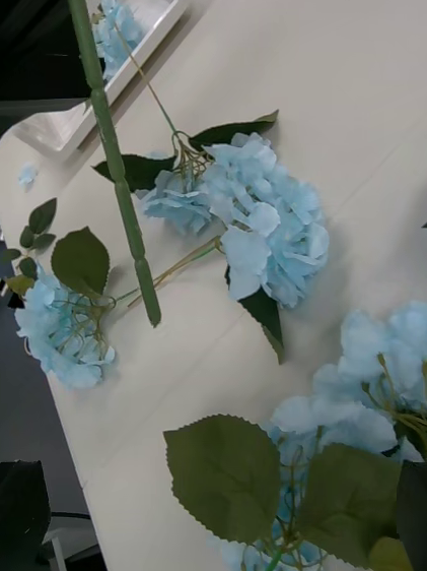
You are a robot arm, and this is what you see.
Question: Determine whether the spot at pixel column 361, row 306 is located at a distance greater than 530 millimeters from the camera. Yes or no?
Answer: No.

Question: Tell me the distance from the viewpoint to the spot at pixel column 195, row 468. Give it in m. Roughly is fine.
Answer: It's roughly 0.31 meters from the lens.

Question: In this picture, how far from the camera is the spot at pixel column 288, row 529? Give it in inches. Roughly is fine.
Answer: Looks like 11 inches.

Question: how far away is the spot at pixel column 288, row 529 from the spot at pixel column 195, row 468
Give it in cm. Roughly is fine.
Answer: It's about 8 centimeters.

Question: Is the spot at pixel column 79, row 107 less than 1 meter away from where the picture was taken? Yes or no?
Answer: Yes.

